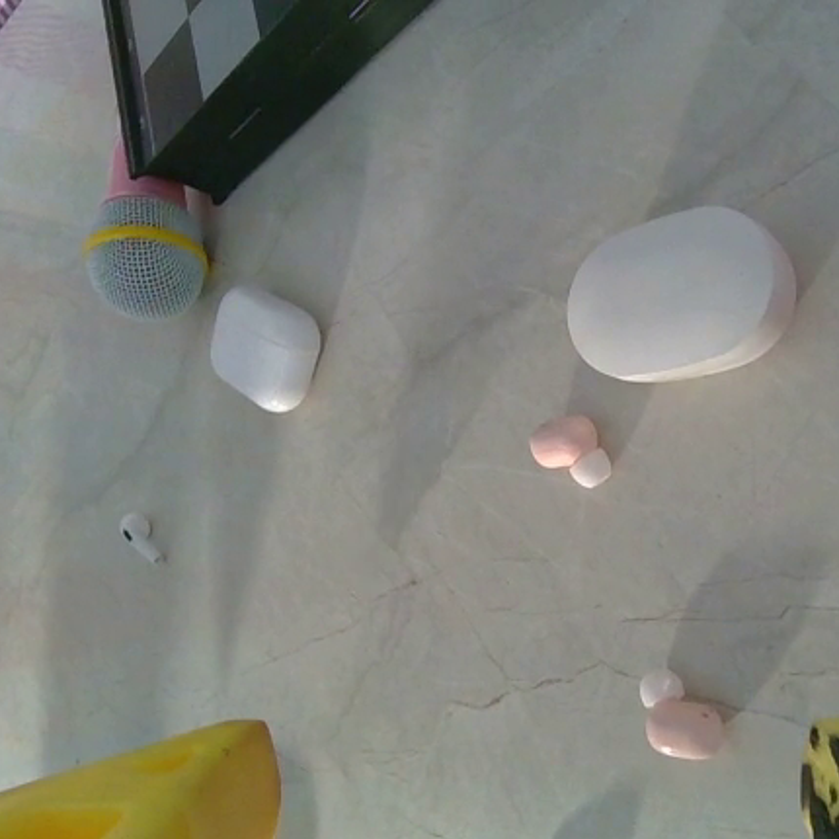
### If this photo were rotated 180 degrees, which would then sit nearer the top edge, the small white bud located at 141,533 or the pink bud located at 681,726?
The pink bud.

### Trading the positions of the pink microphone and the pink bud located at 681,726, which of them, the pink microphone or the pink bud located at 681,726, moves to the left?
The pink bud.

### If the small white bud located at 141,533 were shoved to the left across the picture, would it head toward the edge or the middle?
The edge.

### Which of the pink microphone or the pink bud located at 681,726 could the wrist camera touch with a shorter straight move?
The pink bud.

### Keeping the small white bud located at 141,533 visible while masking the pink bud located at 681,726, from which side of the image should a card slide in: right or left?
Right.

### From the wrist camera's view, which side of the pink microphone faces away from the gripper: left or right?
Left.

